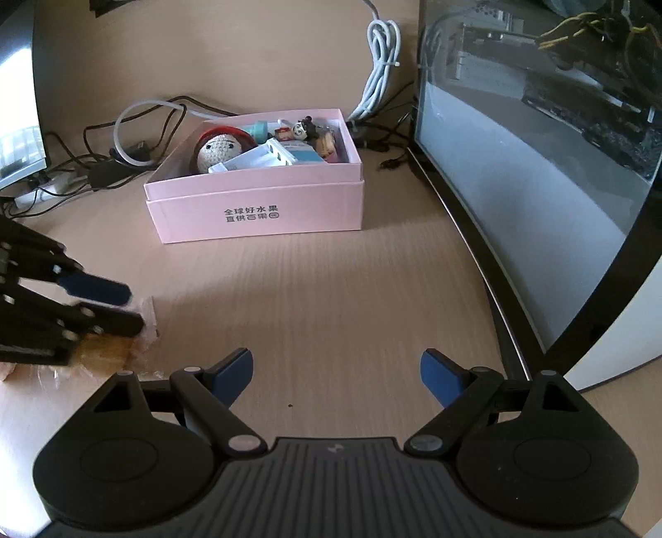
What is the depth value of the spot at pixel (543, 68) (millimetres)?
128 mm
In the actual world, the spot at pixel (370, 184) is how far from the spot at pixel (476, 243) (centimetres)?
17.1 cm
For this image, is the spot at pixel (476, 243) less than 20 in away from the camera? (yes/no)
yes
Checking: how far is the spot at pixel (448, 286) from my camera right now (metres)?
0.237 m
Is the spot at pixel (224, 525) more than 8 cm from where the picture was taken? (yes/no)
no
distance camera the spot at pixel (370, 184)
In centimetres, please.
35.7 cm
